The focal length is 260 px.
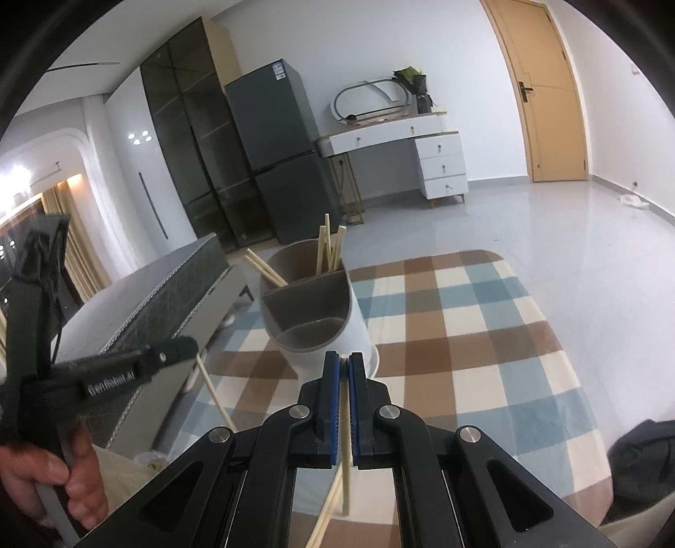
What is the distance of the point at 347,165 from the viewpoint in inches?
79.89

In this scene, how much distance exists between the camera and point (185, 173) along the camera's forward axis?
5.835 ft

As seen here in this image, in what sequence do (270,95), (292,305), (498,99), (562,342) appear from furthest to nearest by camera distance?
(498,99)
(270,95)
(562,342)
(292,305)

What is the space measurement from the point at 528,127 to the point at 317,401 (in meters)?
2.839

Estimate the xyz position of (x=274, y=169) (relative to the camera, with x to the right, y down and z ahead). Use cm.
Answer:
(-49.8, -88.1, 166.5)

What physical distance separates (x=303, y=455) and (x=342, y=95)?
7.749ft

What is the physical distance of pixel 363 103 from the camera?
68.48 inches

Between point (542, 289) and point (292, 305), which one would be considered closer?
point (292, 305)

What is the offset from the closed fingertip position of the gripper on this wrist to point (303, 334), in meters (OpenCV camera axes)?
(-0.047, 0.011, 0.156)

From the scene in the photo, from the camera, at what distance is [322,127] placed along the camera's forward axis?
1.919m

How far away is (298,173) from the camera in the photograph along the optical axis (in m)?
1.679

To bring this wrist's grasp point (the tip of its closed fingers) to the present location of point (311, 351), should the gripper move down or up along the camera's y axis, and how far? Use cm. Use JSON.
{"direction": "down", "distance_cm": 2.5}

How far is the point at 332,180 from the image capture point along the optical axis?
6.498ft

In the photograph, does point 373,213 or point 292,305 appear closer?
point 292,305

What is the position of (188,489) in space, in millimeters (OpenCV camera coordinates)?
(-44, 56, 48)

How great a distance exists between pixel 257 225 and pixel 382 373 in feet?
6.547

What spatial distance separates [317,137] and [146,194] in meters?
1.779

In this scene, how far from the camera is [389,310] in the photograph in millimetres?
449

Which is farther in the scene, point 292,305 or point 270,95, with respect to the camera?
point 270,95

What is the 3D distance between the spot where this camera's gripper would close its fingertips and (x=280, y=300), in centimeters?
19.6

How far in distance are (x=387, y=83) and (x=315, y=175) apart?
106.7 centimetres

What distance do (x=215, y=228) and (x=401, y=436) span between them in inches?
94.53

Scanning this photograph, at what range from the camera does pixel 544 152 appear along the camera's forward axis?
1.719 meters

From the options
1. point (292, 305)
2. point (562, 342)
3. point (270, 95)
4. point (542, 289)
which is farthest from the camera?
point (270, 95)

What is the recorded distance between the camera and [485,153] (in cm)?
188.1

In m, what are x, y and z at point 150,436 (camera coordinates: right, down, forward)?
(-0.613, 0.453, 0.554)

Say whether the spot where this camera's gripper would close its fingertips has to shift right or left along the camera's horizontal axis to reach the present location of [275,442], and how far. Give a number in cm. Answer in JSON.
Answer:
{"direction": "left", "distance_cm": 2.1}
